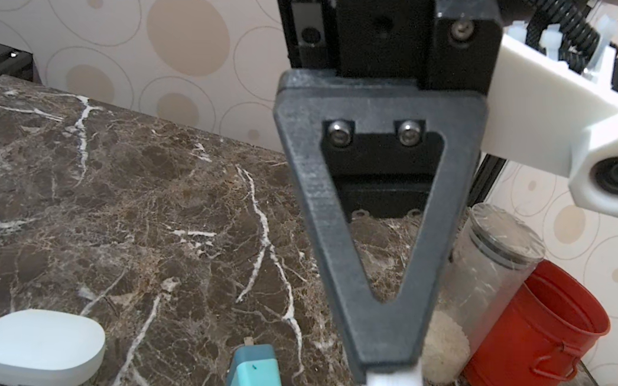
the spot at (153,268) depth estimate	37.9 cm
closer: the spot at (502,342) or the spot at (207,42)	the spot at (502,342)
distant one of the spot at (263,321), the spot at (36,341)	the spot at (263,321)
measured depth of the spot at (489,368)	33.5 cm
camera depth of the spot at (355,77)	12.5 cm
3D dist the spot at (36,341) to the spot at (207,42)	45.8 cm
